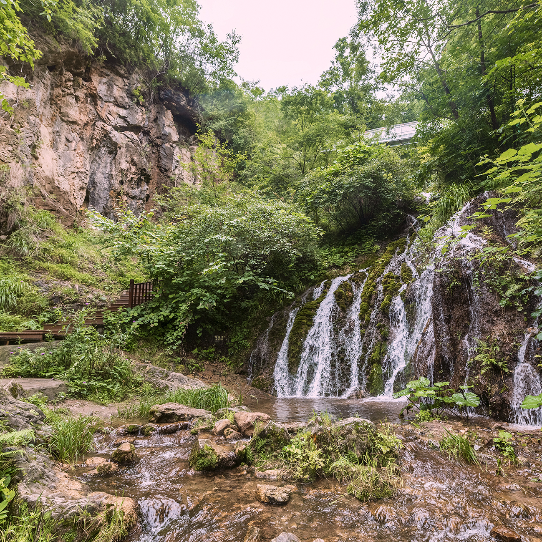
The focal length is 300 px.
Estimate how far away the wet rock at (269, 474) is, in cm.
314.8
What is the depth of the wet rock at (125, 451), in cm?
336.3
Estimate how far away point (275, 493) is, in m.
2.742
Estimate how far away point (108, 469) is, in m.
3.143
